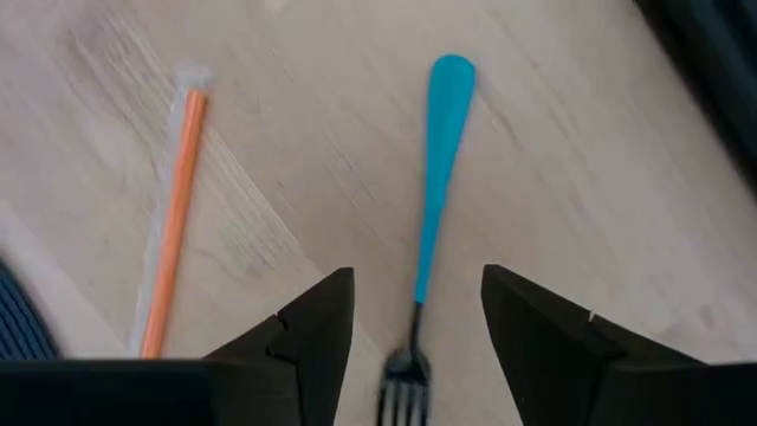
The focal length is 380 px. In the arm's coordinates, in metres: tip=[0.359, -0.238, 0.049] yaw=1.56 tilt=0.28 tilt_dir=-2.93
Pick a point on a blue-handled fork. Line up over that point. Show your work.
Blue-handled fork: pixel (432, 241)
Going straight down, the gripper lands at: (413, 251)
Gap right in the image ~ 0.008 m
Gap up in the image ~ 0.004 m
Image right, in the arm's axes = (cos(yaw), sin(yaw)) = (cos(1.56), sin(1.56)) = (0.011, 1.000)
Image up, in the arm's axes = (-sin(yaw), cos(yaw)) = (-1.000, 0.011)
Move = gap right * image right + gap up * image up = 0.008 * (0.011, 1.000) + 0.004 * (-1.000, 0.011) = (-0.004, 0.008) m
Target = tip + move = (0.359, -0.238) + (-0.004, 0.008) = (0.355, -0.230) m
Distance to move = sqrt((-0.004)**2 + 0.008**2) = 0.009 m
Already lined up (within 0.02 m)? 0.009 < 0.02, so yes
